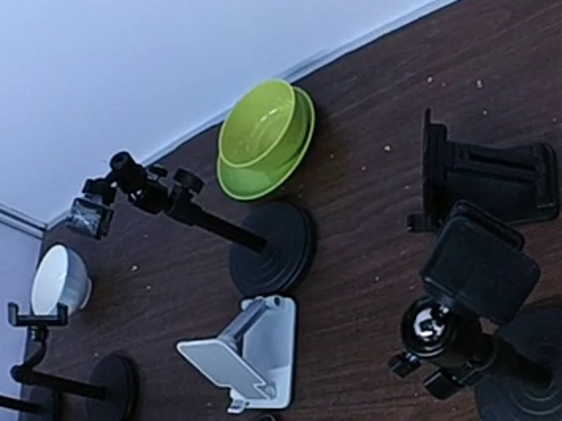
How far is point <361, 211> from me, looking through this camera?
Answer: Depth: 522 millimetres.
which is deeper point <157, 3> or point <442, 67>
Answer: Point <157, 3> is the farther one.
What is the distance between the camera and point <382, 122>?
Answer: Somewhere near 552 millimetres.
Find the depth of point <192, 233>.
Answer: Roughly 692 millimetres from the viewpoint.
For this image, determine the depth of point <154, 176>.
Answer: Approximately 479 millimetres.
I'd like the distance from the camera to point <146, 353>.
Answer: Depth: 662 millimetres.
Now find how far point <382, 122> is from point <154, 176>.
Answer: They're about 240 millimetres apart.
